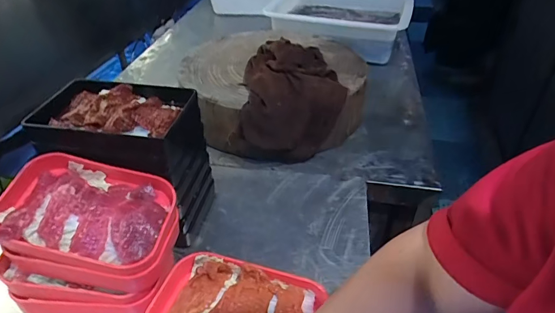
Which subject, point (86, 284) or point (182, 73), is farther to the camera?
point (182, 73)

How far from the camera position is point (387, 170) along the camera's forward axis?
733 mm

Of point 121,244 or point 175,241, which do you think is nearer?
point 121,244

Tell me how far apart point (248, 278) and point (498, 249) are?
0.290 meters

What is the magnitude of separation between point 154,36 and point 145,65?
89.2 centimetres

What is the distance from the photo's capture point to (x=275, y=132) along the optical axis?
27.96 inches

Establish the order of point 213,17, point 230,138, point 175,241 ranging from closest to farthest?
point 175,241
point 230,138
point 213,17

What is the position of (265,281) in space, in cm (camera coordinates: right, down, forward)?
(-1.4, 14.7, 46.8)

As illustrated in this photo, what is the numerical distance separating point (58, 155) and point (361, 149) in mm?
522

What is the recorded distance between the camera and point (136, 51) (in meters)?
1.725

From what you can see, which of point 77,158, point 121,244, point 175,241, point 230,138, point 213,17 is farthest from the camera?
point 213,17

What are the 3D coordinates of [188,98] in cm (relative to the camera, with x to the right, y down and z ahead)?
(-12.3, -8.0, 55.2)

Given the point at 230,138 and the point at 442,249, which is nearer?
the point at 442,249

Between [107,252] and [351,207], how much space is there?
0.371m

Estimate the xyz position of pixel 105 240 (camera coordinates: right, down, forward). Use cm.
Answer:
(-19.0, 9.3, 44.1)

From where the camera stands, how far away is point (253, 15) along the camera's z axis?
121.2 cm

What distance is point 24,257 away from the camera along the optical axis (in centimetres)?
43.8

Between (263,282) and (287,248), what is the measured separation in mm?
117

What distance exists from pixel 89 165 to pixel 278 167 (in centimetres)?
34.1

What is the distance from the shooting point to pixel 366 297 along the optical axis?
0.317 metres

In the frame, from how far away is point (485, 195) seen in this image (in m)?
0.269

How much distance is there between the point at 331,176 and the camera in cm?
70.5

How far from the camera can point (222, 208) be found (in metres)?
0.649
